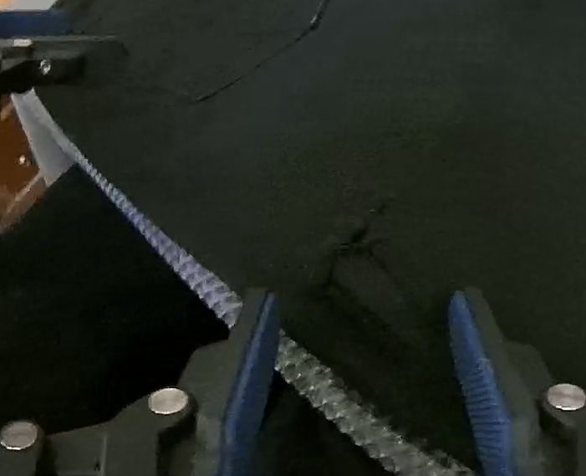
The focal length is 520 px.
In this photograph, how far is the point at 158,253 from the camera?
20.7cm

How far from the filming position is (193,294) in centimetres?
19.1

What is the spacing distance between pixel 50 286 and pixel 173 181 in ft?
0.26

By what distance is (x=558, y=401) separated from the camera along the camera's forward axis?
7.4 cm

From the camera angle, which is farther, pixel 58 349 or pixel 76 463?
pixel 58 349

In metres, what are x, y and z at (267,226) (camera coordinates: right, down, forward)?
(-0.008, -0.004, 0.164)

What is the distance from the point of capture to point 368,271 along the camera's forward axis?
14.2cm

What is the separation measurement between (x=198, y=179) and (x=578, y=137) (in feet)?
0.43

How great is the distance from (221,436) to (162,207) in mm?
121

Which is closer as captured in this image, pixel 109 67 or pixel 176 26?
pixel 109 67

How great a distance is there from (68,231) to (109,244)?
0.03m

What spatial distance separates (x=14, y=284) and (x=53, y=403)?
0.07 metres

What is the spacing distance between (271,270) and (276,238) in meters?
0.01

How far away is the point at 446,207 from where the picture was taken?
143 millimetres

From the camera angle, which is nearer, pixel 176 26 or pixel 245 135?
pixel 245 135

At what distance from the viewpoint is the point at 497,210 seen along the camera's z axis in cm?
13.6

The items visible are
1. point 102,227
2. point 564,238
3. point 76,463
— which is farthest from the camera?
point 102,227

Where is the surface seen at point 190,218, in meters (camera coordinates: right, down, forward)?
(-0.036, -0.006, 0.177)

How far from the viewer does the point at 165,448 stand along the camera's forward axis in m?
0.07

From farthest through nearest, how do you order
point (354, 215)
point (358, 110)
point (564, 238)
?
point (358, 110), point (354, 215), point (564, 238)

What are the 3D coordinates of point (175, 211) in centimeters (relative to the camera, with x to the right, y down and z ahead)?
(-4.2, -0.9, 18.2)

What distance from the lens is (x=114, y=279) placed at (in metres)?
0.21

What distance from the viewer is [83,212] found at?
0.23m
